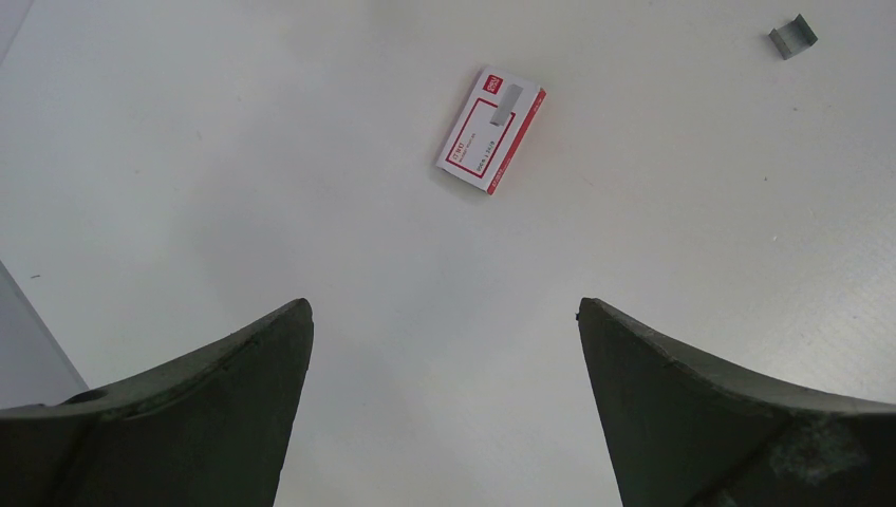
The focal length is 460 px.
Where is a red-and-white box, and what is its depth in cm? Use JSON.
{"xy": [505, 99], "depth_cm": 27.2}
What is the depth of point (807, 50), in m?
0.229
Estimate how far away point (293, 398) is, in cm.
13.1
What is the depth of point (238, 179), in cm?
34.3
